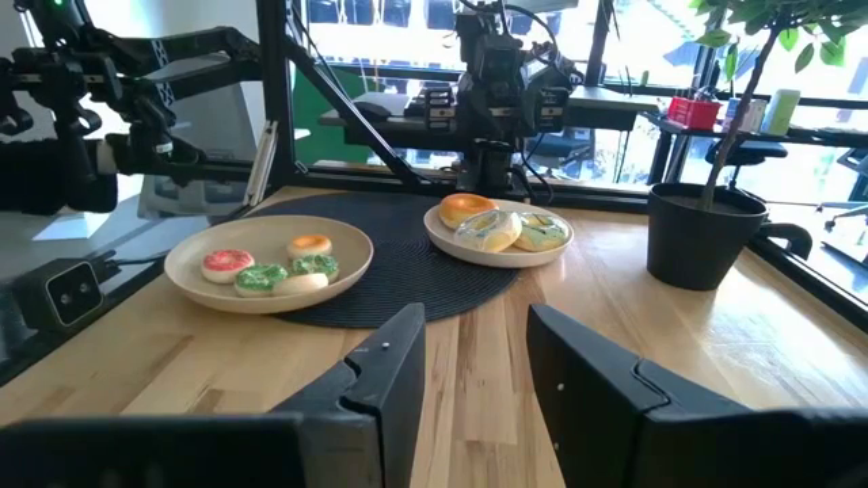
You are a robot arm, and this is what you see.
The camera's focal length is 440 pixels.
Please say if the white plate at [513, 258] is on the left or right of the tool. right
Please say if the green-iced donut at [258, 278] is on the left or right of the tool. left
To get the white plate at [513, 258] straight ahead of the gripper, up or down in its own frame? down
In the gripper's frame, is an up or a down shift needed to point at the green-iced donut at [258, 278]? down
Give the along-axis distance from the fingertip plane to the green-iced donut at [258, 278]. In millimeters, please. 272 millimeters
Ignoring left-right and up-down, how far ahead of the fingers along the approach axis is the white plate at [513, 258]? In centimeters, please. 36.5 centimeters
